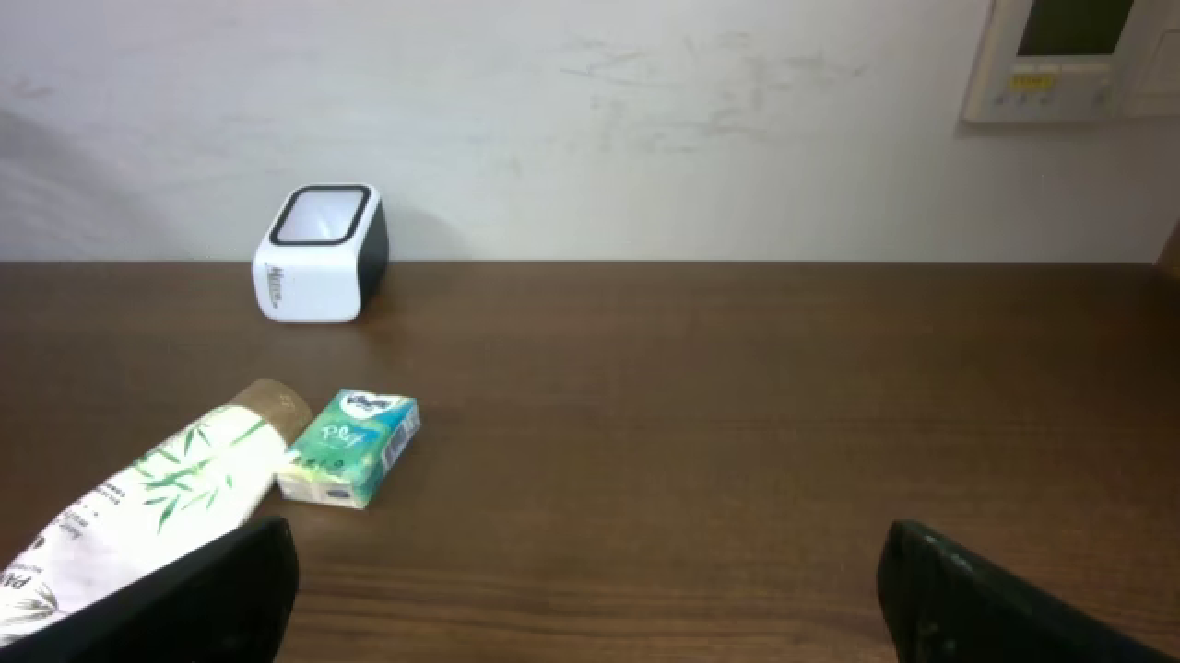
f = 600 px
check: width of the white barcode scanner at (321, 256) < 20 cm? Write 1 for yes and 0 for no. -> 1
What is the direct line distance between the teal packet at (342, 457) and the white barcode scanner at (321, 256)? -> About 23.1 cm.
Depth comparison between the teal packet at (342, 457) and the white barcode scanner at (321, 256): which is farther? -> It's the white barcode scanner.
